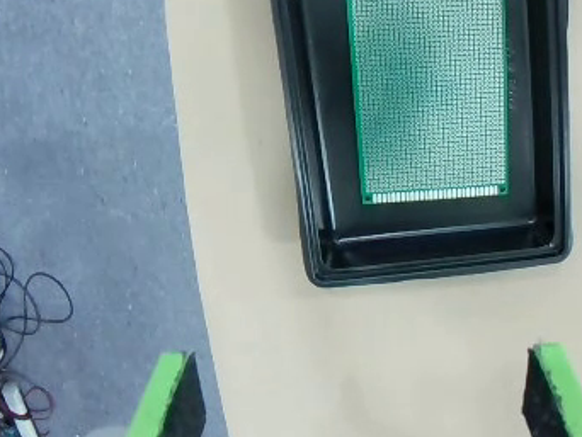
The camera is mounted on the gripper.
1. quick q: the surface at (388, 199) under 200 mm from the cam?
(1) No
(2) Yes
1
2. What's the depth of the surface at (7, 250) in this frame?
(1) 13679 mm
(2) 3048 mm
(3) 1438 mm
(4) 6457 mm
3
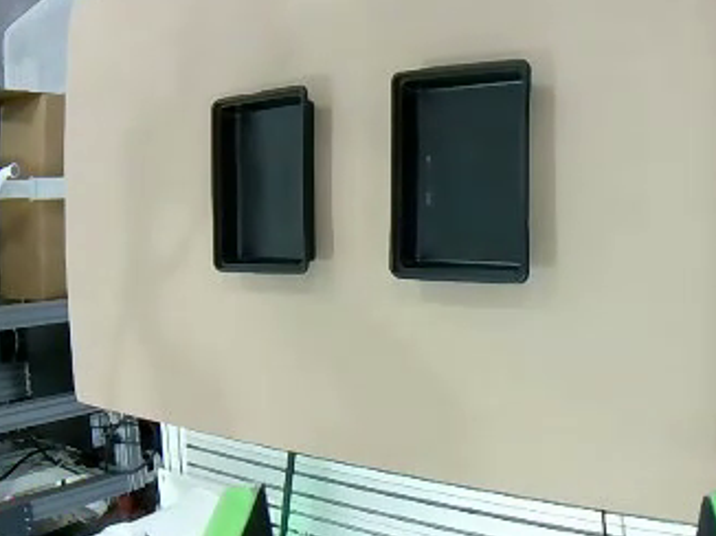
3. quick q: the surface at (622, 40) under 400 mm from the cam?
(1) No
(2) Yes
1
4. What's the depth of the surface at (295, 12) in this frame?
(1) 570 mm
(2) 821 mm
2
